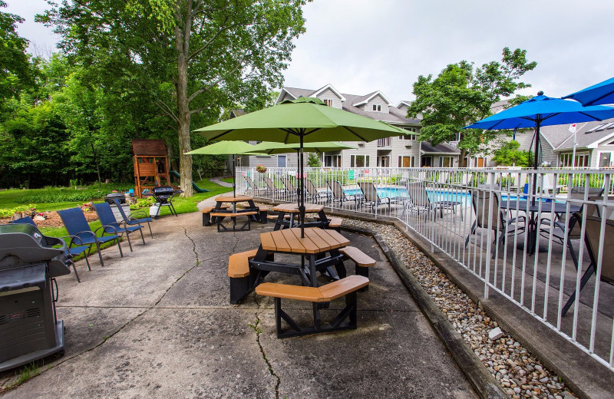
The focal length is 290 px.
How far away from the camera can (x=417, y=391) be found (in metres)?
2.09

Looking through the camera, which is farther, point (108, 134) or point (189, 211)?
point (108, 134)

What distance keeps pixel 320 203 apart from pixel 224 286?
21.8 feet

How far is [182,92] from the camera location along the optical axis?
15.3 meters

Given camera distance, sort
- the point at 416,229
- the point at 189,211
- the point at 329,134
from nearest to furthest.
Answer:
the point at 329,134, the point at 416,229, the point at 189,211

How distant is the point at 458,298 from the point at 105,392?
3537mm

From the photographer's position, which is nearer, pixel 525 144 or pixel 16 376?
pixel 16 376

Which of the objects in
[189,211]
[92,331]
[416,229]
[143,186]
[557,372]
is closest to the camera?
[557,372]

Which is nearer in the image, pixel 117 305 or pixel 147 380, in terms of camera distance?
pixel 147 380

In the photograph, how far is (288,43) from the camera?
16875 mm

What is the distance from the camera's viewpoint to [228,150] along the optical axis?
7961 millimetres

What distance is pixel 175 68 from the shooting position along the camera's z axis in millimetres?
15070

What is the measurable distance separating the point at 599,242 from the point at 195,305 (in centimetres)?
376

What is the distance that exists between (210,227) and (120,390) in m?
6.21

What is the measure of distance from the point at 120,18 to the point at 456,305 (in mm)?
17194

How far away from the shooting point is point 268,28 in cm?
1555

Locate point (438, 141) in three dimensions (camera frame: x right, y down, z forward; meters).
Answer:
(12.79, -5.63, 27.98)

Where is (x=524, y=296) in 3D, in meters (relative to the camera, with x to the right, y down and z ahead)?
(2.26, 1.01, 2.99)

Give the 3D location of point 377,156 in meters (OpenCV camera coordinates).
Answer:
(7.68, -4.66, 31.50)

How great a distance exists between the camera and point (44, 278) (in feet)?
7.51

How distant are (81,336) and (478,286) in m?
4.28

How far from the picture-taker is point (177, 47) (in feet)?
48.7

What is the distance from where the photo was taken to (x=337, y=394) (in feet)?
6.80
